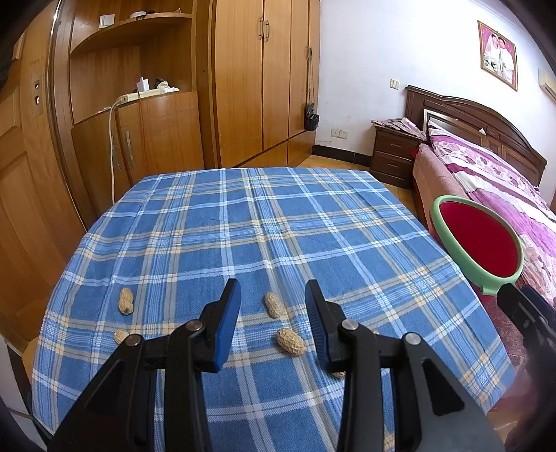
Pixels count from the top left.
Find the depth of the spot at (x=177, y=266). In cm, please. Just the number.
23.3

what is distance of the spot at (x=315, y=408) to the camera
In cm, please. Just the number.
11.9

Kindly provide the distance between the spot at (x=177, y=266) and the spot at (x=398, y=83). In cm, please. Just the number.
230.6

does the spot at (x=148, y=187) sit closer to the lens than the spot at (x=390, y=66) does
yes

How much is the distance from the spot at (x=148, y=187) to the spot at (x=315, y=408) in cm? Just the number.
47.6

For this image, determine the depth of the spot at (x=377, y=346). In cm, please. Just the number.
6.2

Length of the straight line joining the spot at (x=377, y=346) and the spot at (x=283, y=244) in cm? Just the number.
21.1

